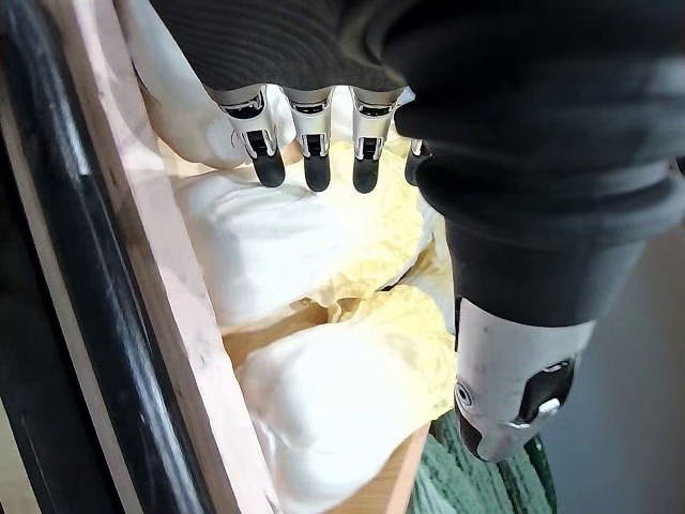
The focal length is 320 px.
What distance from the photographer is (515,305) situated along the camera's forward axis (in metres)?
0.064

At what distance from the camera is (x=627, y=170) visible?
46 millimetres

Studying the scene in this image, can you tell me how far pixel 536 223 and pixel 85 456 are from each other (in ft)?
0.467

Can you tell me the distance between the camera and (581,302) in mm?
60

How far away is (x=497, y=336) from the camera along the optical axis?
7.1 centimetres

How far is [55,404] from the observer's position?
0.334ft

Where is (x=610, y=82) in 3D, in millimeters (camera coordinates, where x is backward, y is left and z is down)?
(-39, -31, -22)

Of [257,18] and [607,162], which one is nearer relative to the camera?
[607,162]

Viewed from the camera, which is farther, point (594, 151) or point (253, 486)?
point (253, 486)

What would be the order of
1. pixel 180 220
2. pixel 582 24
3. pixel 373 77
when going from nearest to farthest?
pixel 582 24 → pixel 373 77 → pixel 180 220

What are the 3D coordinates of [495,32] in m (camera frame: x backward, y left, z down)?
(-0.041, -0.018, -0.030)

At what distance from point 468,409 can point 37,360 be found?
131 millimetres

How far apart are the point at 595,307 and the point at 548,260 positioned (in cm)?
1.6

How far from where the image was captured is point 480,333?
7.3 cm

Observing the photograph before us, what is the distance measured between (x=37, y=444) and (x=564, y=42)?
15.6 cm

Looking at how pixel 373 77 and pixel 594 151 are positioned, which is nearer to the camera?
pixel 594 151

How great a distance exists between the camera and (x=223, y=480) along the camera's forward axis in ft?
0.366

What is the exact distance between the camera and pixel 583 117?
0.136 ft

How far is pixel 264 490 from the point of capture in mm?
135

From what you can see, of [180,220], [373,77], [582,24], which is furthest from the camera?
[180,220]

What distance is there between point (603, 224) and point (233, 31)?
0.080 metres

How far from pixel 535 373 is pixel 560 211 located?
0.132 feet

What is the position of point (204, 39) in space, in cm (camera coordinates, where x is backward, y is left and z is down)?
(-7.6, 3.4, -5.3)
